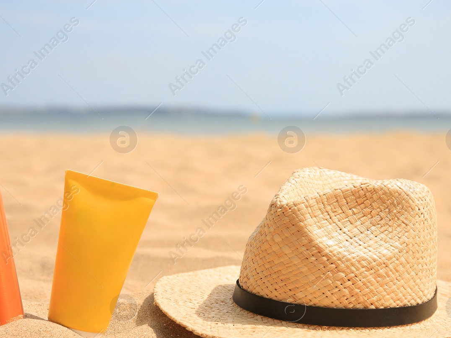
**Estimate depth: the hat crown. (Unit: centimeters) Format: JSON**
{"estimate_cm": 59.6}

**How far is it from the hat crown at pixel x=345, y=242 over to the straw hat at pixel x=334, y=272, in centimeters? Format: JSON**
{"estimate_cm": 3.7}

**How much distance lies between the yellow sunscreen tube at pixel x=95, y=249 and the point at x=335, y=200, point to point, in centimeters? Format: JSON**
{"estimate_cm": 23.1}

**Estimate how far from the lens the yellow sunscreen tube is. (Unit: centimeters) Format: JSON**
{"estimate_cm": 58.1}

